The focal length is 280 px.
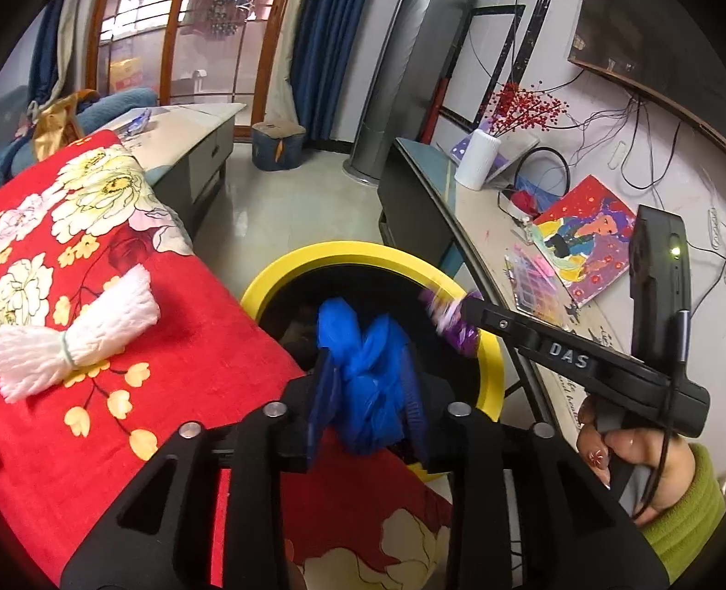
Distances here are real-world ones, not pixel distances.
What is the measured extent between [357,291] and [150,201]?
268 mm

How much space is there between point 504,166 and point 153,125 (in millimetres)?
1326

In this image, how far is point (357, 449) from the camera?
12.0 centimetres

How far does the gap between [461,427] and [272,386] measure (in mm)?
107

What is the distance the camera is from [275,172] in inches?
57.80

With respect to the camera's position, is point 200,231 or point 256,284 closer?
point 256,284

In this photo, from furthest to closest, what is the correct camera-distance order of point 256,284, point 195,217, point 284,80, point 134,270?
point 284,80 > point 195,217 > point 256,284 > point 134,270

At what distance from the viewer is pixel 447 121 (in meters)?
1.369

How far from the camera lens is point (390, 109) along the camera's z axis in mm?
1307

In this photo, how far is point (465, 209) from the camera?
700 millimetres

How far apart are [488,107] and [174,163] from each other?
1.287 metres

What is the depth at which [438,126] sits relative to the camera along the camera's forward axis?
1.452 metres

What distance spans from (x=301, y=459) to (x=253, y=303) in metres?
0.204

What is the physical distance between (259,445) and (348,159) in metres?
1.875

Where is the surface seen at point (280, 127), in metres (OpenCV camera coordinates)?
(-0.476, -0.963, 1.381)

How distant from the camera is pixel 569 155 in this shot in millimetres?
628

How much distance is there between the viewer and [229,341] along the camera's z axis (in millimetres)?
153

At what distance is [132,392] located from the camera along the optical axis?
10.8 centimetres

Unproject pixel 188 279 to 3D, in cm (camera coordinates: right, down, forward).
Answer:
(-12.2, -1.0, 17.1)

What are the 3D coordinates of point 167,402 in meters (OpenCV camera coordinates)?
(-0.101, 0.056, 0.113)

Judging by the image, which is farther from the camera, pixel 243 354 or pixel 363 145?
pixel 363 145

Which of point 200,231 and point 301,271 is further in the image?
point 200,231

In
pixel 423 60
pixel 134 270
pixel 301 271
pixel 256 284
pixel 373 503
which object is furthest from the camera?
pixel 423 60
